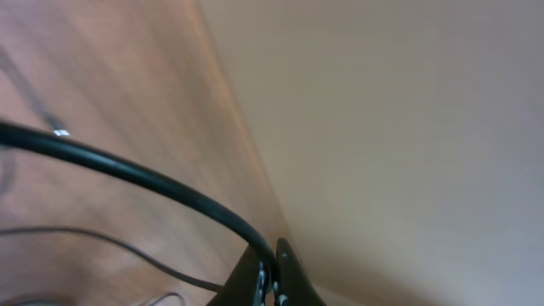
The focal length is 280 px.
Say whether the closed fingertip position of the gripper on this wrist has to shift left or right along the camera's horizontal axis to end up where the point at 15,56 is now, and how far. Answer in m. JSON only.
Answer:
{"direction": "left", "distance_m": 0.266}

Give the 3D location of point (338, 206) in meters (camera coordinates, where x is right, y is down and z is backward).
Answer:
(0.160, 0.129, -0.667)

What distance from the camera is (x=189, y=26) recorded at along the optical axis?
0.461m

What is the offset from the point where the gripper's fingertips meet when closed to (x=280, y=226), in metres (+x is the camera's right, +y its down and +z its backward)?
(0.023, 0.183, -0.727)

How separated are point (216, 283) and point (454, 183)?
0.513 m

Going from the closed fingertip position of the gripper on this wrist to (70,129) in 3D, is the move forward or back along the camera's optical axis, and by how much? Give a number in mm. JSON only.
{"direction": "forward", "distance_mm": 238}

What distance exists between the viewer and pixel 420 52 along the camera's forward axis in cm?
34.8

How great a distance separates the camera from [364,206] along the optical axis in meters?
0.620

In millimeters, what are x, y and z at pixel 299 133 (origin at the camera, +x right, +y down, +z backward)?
(54, -40, -558)

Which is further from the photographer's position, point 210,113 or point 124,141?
point 210,113

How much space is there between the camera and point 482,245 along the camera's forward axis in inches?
20.73

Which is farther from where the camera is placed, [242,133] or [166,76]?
[242,133]

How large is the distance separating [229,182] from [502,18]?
0.503 meters

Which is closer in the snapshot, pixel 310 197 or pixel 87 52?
pixel 87 52

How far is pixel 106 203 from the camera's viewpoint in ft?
1.255

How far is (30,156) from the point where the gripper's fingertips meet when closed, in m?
0.342

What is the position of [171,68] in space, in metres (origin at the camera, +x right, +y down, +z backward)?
(-0.163, -0.137, -0.442)

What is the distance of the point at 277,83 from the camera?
19.57 inches

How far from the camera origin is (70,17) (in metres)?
0.318

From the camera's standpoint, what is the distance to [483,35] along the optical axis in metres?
0.305

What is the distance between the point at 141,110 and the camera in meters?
0.409

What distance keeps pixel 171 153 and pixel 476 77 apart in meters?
0.450

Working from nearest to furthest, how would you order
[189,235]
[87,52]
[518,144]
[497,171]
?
1. [87,52]
2. [518,144]
3. [497,171]
4. [189,235]

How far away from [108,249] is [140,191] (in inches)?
3.58

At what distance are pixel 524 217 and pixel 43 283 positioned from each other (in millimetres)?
695

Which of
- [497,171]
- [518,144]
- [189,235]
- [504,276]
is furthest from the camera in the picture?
[504,276]

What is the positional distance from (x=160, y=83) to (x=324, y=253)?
2.302 feet
